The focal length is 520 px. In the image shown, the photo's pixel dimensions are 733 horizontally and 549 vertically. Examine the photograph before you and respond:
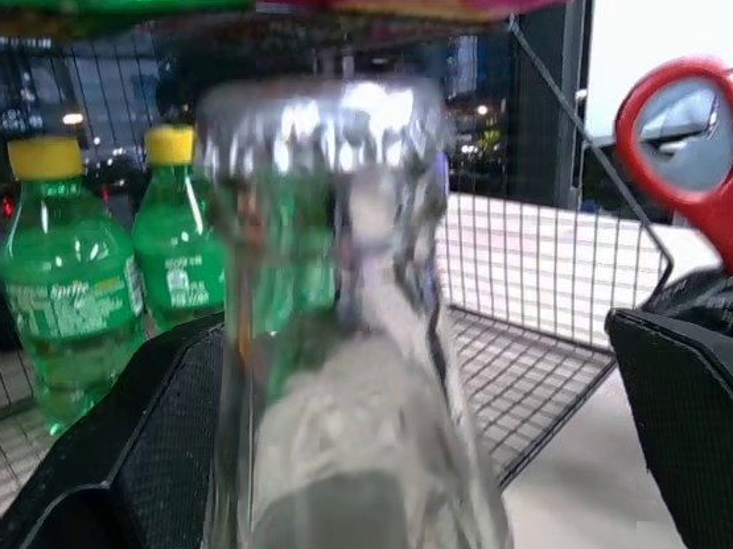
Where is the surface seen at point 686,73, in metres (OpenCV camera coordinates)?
(0.102, -0.064, 0.162)

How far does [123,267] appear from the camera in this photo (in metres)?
0.27

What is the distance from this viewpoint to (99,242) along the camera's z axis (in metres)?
0.27

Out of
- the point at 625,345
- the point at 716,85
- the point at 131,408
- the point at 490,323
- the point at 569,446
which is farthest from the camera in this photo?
the point at 490,323

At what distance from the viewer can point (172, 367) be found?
0.240 feet

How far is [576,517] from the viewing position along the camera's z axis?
214mm

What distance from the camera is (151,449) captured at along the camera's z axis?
0.06 metres

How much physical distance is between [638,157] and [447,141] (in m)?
0.13

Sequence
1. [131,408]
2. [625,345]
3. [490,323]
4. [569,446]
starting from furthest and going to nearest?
1. [490,323]
2. [569,446]
3. [625,345]
4. [131,408]

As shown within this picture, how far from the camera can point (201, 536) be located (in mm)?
74

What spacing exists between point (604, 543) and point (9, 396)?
1.149 ft

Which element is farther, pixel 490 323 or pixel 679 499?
pixel 490 323

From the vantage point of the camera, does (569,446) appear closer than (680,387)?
No

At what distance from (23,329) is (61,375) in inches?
1.19

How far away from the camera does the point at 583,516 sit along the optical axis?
21.4 centimetres

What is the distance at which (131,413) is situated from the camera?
66 mm

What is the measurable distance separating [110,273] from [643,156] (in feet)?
0.80

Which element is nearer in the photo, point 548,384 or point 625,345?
point 625,345

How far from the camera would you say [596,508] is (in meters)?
0.22

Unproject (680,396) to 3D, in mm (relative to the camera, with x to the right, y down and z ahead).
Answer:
(47, 18, 76)

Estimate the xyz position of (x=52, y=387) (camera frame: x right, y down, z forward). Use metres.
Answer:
(-0.165, 0.060, 0.276)

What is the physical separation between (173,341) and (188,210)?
0.726ft

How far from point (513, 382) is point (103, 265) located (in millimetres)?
240
